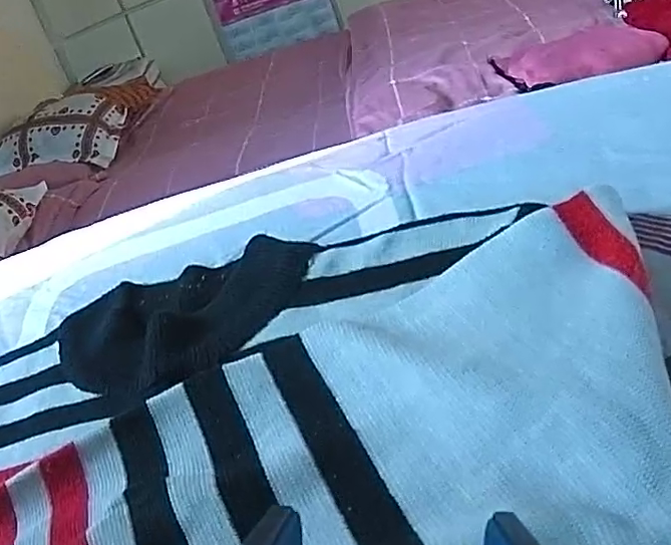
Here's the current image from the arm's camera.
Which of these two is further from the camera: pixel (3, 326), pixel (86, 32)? pixel (86, 32)
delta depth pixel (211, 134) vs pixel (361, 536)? ~1399 mm
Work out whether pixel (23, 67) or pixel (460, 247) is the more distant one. pixel (23, 67)
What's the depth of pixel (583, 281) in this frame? ~282 mm
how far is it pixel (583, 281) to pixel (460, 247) ~85 mm
